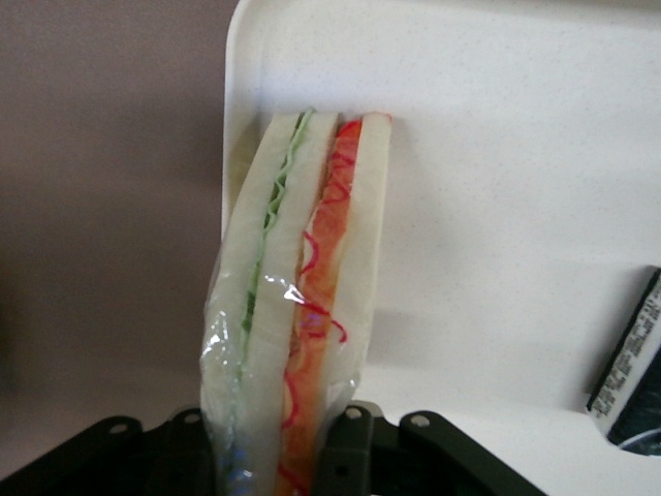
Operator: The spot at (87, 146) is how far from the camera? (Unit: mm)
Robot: 187mm
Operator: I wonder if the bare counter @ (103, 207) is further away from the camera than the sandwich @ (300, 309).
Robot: yes
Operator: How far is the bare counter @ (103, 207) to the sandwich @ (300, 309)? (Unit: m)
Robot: 0.136m
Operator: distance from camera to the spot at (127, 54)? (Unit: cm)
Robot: 16.9cm
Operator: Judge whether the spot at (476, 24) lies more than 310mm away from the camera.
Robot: no
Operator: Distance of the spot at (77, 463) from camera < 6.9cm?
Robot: no
